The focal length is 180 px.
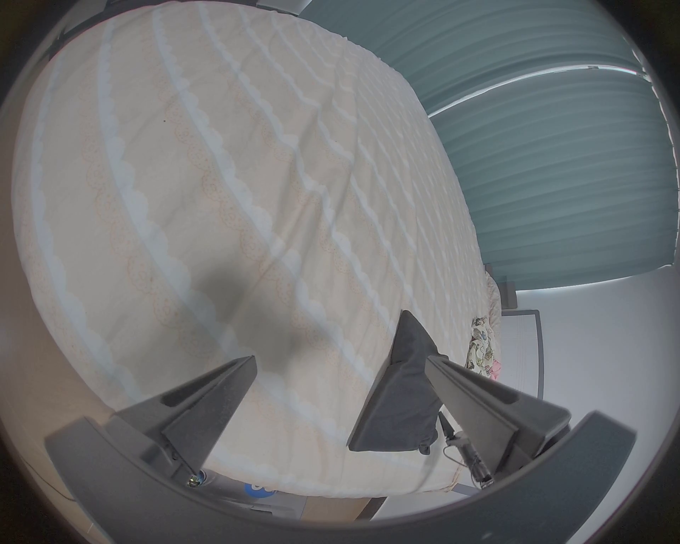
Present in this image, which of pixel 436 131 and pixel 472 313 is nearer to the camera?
pixel 472 313

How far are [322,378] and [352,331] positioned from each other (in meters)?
0.060

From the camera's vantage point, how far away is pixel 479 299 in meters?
0.850

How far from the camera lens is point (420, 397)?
24.6cm

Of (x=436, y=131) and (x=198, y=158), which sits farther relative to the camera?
(x=436, y=131)

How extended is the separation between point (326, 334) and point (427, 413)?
27.2 centimetres

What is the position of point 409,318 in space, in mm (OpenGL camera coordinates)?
(106, -70, -263)

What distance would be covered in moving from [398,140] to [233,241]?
1.447ft

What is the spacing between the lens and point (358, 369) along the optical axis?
0.197 meters

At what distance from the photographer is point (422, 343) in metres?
0.251

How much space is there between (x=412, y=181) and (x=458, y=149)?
1.237m

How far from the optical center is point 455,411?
0.201 ft

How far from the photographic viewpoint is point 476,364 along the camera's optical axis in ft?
1.846

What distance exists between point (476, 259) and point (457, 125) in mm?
985

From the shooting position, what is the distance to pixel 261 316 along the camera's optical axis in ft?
0.439

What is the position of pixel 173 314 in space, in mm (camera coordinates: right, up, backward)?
(-108, -27, -93)

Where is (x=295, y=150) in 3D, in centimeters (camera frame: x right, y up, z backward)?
(-4.6, 12.7, -16.7)

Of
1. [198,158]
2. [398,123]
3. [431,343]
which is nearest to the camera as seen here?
[198,158]

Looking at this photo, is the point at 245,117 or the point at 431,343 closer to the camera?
the point at 245,117

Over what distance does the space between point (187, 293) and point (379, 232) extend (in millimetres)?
231

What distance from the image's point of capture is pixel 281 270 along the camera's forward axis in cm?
15.0

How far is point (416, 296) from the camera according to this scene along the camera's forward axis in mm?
312

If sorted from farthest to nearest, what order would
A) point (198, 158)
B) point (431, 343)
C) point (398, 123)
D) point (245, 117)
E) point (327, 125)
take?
point (398, 123), point (431, 343), point (327, 125), point (245, 117), point (198, 158)
